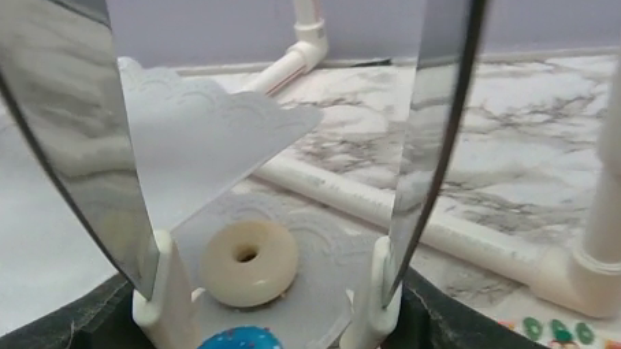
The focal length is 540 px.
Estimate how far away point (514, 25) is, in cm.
55.4
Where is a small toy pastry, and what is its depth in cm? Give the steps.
Location: (249, 267)
Endpoints: (200, 264), (297, 264)
Span in the image = 297 - 200 = 97 px
Physical span: about 6.7 cm
Depth = focal length * physical span / span in the image = 540 * 6.7 / 97 = 37.3 cm
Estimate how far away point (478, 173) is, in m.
0.429
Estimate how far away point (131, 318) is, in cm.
11.8
